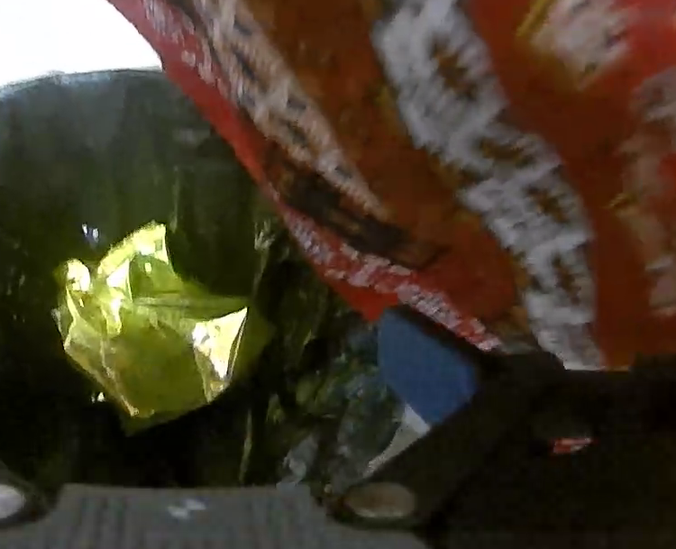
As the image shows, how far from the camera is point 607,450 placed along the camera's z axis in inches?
2.72

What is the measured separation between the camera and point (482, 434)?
0.253ft

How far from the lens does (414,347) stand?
0.12 meters

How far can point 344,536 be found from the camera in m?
0.06

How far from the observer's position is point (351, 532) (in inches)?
2.35

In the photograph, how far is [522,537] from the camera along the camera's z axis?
0.192ft

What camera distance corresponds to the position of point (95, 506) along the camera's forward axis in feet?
0.19

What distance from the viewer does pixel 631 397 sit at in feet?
0.28

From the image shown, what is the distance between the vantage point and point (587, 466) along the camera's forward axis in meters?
0.07
